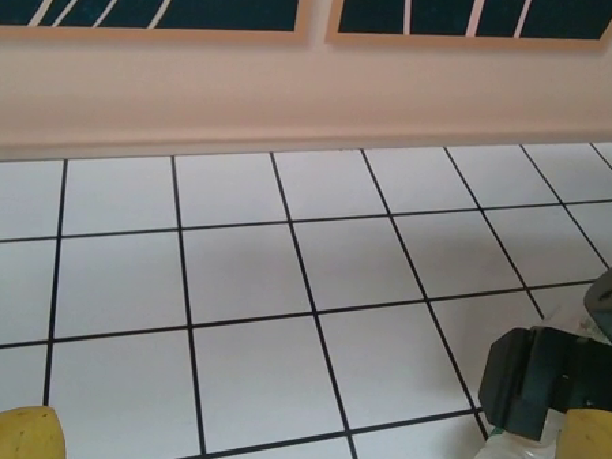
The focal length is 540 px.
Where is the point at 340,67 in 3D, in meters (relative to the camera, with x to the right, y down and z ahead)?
(0.035, -0.165, 0.552)

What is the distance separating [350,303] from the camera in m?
0.45

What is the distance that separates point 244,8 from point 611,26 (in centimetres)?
40.4

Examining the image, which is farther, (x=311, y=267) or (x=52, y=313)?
(x=311, y=267)

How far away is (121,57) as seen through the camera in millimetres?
492

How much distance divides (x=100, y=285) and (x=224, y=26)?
255 millimetres

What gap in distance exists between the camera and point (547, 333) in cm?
30.0

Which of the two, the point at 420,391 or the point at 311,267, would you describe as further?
the point at 311,267

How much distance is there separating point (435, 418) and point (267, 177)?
0.894ft

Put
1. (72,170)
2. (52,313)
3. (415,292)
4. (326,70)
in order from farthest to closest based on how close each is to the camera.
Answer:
(326,70)
(72,170)
(415,292)
(52,313)

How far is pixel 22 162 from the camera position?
49.9 centimetres

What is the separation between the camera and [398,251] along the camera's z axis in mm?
495

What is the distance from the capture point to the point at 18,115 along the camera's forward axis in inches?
20.05

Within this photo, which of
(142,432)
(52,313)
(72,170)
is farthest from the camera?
(72,170)

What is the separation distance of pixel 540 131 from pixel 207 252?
456 mm

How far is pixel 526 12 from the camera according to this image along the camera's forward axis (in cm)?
55.3

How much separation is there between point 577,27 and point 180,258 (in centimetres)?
48.3

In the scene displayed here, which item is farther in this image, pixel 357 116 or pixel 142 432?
pixel 357 116

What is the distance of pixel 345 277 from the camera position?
1.526 feet

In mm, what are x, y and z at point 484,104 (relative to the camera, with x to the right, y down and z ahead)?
(209, -146, 632)

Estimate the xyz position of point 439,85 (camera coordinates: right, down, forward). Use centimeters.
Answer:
(14.7, -15.9, 59.7)

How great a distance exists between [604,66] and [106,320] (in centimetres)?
60.6

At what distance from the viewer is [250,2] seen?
0.48m
